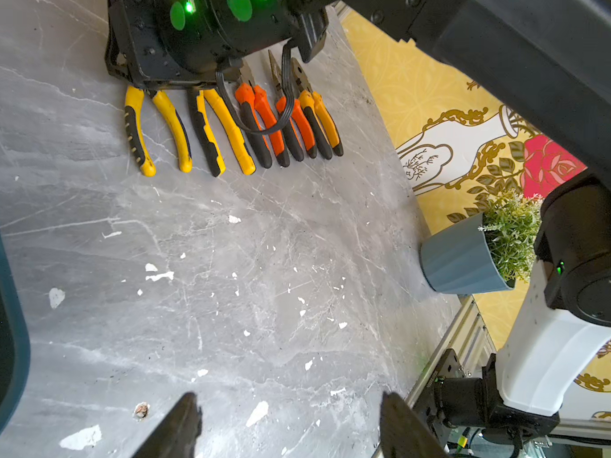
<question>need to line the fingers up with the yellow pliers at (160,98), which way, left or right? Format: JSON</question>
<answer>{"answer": "left"}</answer>
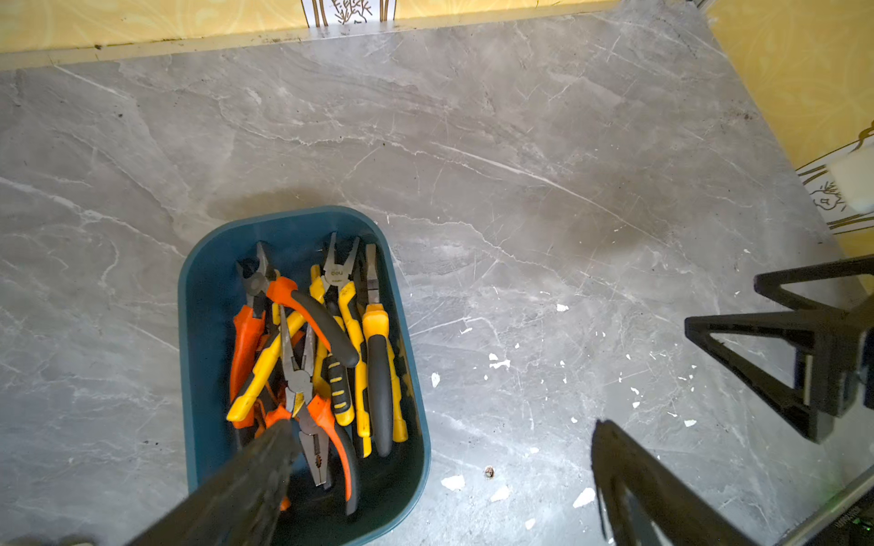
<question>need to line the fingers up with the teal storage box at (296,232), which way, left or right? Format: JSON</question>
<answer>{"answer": "left"}</answer>
